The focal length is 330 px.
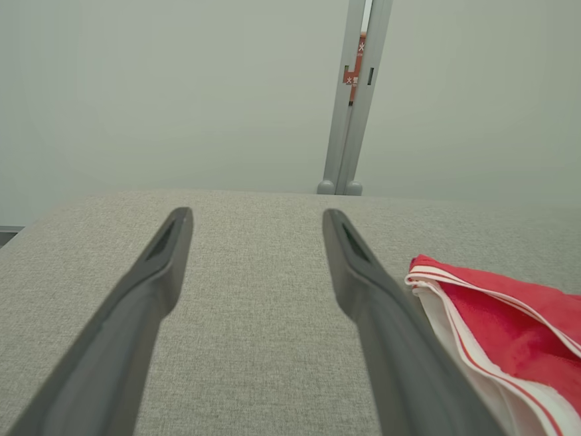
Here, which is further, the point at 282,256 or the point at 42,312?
the point at 282,256

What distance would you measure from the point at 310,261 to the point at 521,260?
0.216 metres

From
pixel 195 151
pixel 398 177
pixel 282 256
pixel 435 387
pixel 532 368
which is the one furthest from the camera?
pixel 398 177

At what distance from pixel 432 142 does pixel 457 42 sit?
0.209 meters

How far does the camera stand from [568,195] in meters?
0.902

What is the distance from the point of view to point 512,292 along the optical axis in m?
0.249

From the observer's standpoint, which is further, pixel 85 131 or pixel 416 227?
pixel 85 131

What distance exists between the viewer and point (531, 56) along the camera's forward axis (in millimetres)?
705

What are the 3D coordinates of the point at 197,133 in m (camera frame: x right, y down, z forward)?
(-0.207, -0.191, 0.705)

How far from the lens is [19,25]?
21.28 inches

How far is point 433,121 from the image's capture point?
755 mm

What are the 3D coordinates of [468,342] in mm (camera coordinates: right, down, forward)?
(112, 79, 224)

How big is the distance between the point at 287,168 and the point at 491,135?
0.467 m

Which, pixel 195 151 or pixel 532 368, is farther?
pixel 195 151

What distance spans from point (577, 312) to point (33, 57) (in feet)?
2.889

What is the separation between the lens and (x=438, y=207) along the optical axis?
1.496ft

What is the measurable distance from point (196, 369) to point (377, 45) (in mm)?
675

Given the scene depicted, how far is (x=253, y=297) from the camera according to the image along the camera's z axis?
271 millimetres

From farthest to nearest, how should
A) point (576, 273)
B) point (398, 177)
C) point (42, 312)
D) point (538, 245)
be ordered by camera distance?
point (398, 177), point (538, 245), point (576, 273), point (42, 312)

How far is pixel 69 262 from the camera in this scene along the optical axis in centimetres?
29.1

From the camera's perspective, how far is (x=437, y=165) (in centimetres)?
81.4

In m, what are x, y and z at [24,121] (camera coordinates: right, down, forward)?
(-0.592, -0.216, 0.634)

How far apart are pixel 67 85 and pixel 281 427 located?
74.3 centimetres
